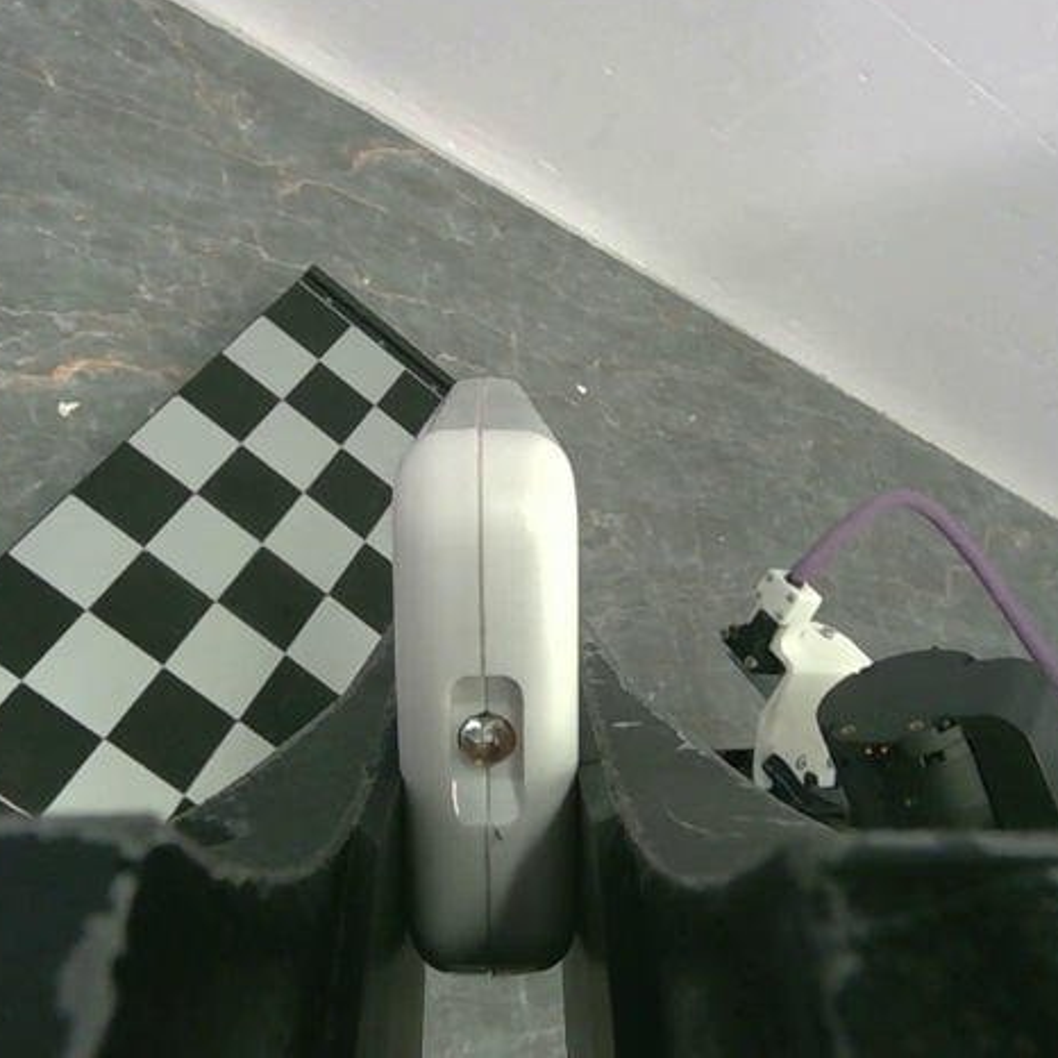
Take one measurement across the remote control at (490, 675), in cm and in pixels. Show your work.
Actual size: about 1.7 cm
Edges: (396, 675), (577, 675)
Size in the image = 577 - 396 = 181 px
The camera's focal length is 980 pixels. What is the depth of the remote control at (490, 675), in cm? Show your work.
Depth = focal length * actual size / size in the image = 980 * 1.7 / 181 = 9.2 cm
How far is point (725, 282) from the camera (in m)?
0.790
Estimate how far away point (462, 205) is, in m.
0.673
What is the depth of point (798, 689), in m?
0.391
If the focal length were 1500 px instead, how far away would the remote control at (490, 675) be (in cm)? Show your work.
Depth = focal length * actual size / size in the image = 1500 * 1.7 / 181 = 14.1 cm
